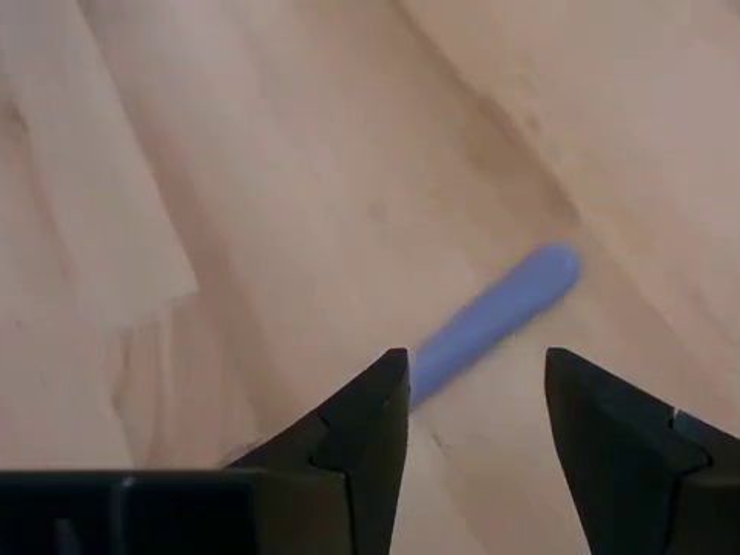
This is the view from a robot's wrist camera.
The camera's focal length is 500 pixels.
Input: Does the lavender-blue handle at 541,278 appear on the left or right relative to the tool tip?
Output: From what I can see, right.
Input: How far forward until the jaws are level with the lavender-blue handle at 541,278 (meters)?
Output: Roughly 0.071 m ahead of the tips.
